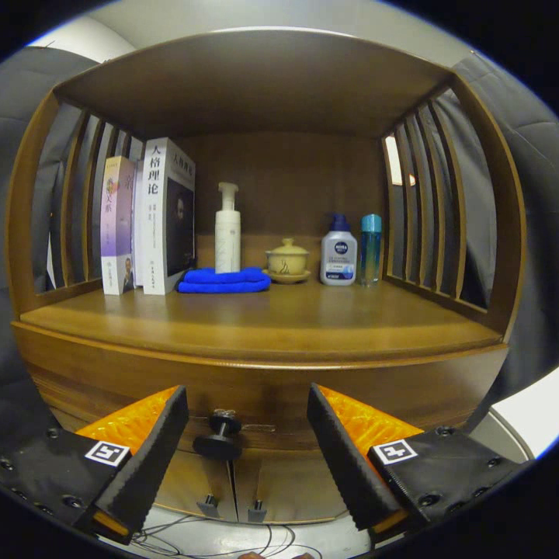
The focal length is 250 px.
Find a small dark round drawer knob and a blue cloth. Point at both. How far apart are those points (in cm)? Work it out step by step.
Small dark round drawer knob: pixel (223, 424), depth: about 17.2 cm
Blue cloth: pixel (199, 276), depth: about 35.9 cm
Difference in the image plane: about 15.1 cm
Depth difference = 35.9 - 17.2 = 18.7 cm
Distance = sqrt(difference in the image plane^2 + depth difference^2) = sqrt(15.1^2 + 18.7^2) = 24.0 cm
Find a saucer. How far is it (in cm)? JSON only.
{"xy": [281, 278], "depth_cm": 42.0}
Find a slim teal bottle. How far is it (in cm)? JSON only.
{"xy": [367, 274], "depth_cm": 41.5}
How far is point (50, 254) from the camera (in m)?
0.684
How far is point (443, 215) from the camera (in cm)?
26.8
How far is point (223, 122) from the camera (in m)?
0.402
